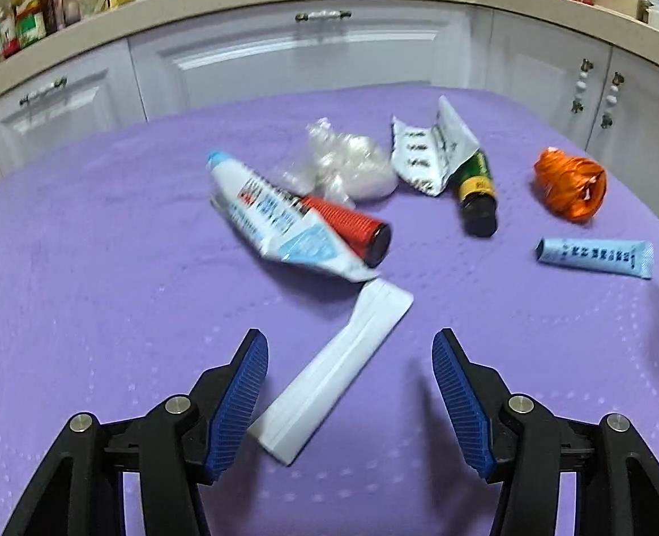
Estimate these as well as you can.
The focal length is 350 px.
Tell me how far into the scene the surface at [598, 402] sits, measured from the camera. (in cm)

11.6cm.

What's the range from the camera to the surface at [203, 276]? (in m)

0.186m.

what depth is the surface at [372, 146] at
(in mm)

219mm.

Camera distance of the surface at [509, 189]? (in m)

0.227m.

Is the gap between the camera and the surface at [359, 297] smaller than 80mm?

No.

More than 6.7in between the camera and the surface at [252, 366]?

No.

